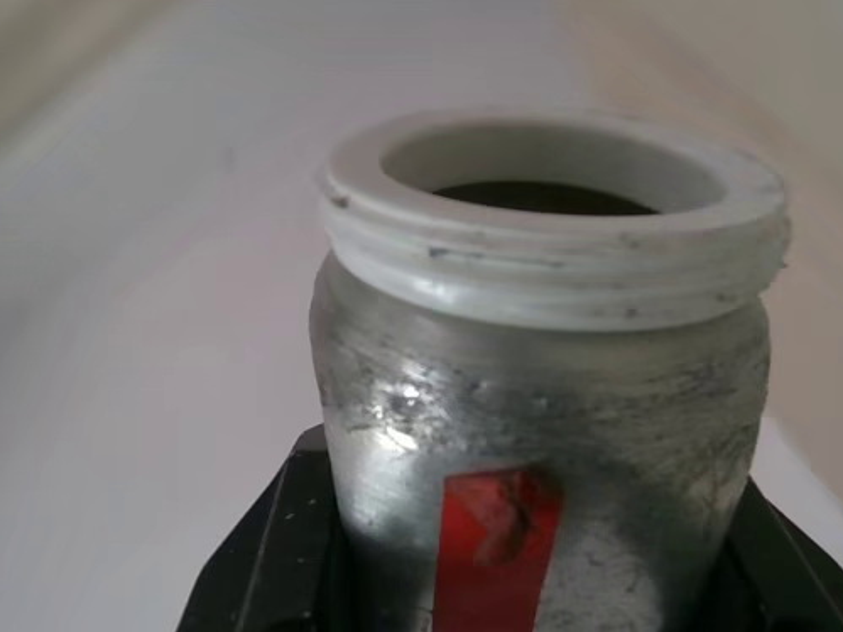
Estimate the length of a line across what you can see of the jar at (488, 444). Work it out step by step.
Real size: about 4.0 cm
Endpoints: (327, 432), (749, 466)
Apparent size = sqrt((749 - 327)^2 + (466 - 432)^2) = 423 px
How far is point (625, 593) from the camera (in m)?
0.062
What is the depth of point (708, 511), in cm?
6.2
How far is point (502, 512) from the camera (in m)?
0.057
